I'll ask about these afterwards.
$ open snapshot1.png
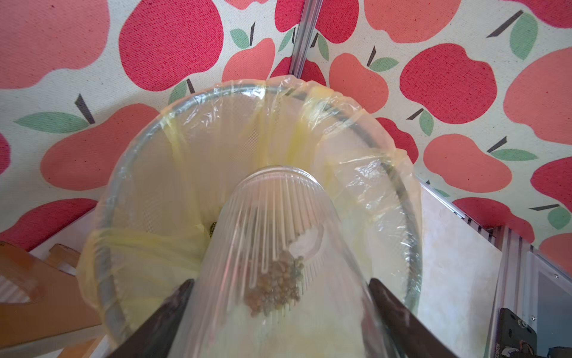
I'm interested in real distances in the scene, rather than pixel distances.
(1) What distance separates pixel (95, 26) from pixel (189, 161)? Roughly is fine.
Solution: Just about 21 cm.
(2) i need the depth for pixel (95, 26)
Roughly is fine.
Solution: It's 24 cm away.
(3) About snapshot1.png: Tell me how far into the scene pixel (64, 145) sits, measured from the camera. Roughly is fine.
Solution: It's about 29 cm away.
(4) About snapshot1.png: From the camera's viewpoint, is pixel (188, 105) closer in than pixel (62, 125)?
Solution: yes
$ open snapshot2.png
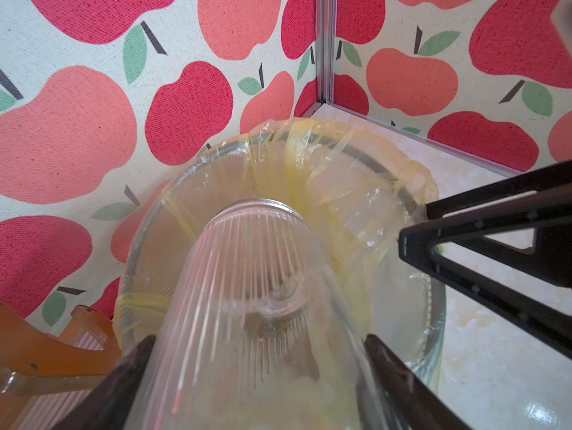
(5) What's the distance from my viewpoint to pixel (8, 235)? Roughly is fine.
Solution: About 27 cm from the camera.
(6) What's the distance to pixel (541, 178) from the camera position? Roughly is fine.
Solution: Looks like 14 cm.
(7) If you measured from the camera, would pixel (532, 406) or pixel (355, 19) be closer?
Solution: Closer: pixel (532, 406)
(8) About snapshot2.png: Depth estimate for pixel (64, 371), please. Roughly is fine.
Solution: 15 cm.
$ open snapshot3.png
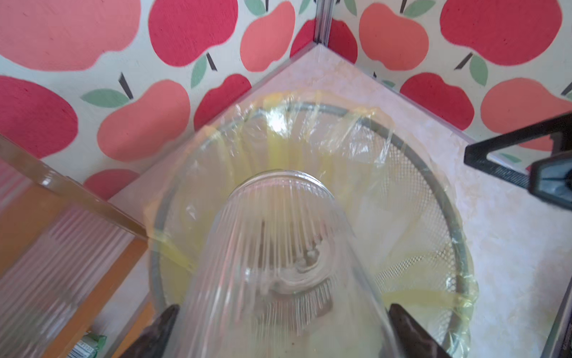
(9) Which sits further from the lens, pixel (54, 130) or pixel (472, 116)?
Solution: Pixel (472, 116) is the farther one.
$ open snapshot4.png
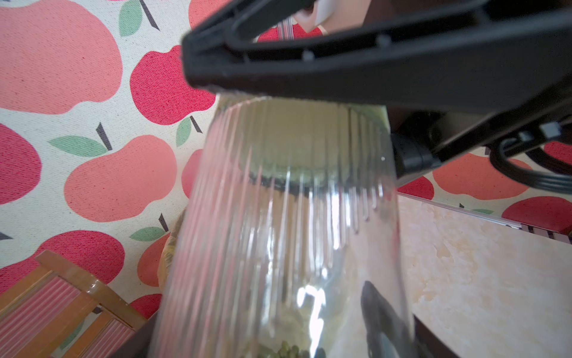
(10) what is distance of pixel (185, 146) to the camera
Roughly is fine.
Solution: I'd say 47 cm.
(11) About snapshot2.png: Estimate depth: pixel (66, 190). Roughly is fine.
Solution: Roughly 30 cm.
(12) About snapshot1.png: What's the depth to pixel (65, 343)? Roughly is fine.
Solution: Its depth is about 14 cm.
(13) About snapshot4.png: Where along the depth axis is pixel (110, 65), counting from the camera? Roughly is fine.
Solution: Around 34 cm.
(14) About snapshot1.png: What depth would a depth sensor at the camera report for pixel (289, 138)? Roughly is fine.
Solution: The camera is 21 cm from pixel (289, 138).
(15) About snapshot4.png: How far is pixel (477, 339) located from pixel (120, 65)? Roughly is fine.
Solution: That's roughly 75 cm.
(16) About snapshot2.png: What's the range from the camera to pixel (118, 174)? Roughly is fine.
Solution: I'd estimate 35 cm.
